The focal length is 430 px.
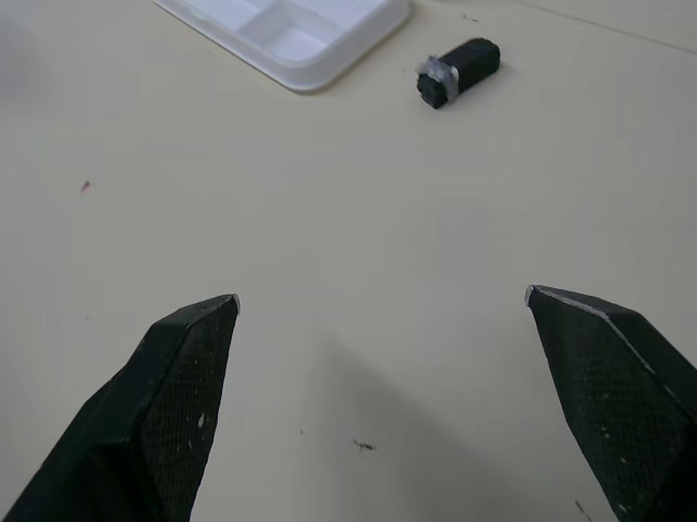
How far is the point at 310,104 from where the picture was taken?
225mm

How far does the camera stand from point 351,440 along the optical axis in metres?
0.131

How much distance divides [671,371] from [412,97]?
0.603 ft

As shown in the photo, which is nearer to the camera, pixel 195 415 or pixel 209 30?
pixel 195 415

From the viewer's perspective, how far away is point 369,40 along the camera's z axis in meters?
0.232

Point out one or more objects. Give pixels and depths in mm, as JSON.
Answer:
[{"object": "case", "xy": [294, 34], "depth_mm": 245}]

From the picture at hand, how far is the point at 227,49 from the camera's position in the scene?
0.259m

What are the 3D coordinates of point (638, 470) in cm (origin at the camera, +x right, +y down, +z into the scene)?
(4.5, 3.1, 6.4)

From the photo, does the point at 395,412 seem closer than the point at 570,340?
No

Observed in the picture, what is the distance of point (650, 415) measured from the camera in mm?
62

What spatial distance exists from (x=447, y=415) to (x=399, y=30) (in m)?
0.211

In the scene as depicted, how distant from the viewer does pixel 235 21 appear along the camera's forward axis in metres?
0.253

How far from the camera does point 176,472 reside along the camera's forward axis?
0.066 meters

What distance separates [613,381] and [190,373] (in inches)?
2.76

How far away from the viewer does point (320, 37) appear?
240 mm

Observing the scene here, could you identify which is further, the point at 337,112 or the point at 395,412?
the point at 337,112

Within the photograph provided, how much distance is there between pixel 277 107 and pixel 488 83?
110 mm

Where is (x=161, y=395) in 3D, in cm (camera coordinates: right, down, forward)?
(-2.6, 1.9, 6.1)
